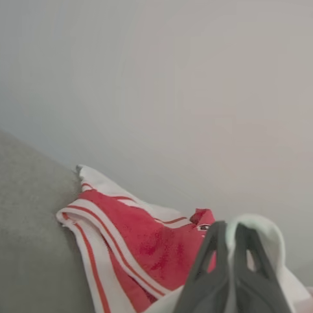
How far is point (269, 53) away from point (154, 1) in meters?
0.15

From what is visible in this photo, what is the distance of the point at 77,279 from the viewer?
229 millimetres

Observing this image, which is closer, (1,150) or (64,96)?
(1,150)

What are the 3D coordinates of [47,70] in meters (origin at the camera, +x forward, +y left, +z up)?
(0.433, 0.130, 0.106)

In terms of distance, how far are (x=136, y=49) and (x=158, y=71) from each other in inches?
1.43

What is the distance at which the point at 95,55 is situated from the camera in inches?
16.49

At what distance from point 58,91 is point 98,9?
119 millimetres

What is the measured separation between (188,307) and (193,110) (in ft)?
1.33

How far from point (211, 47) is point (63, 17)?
17.0 cm

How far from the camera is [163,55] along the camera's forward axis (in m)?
0.41

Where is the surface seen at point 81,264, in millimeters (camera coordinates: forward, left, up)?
(240, 53, -77)

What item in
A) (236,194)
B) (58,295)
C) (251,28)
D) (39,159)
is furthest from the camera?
(236,194)

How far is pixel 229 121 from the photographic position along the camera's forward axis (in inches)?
18.37

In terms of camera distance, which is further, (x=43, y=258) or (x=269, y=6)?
(x=269, y=6)

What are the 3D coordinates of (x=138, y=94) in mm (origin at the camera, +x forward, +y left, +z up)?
(448, 22, 84)

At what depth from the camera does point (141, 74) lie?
429 mm

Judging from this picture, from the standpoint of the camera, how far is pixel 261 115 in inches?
17.95

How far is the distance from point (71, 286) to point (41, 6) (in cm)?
30.8

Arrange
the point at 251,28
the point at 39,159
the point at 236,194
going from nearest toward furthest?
the point at 39,159 < the point at 251,28 < the point at 236,194

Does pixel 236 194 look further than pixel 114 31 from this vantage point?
Yes

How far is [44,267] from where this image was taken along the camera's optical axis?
21.8cm

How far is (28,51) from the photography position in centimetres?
42.0

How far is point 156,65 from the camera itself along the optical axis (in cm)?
42.2
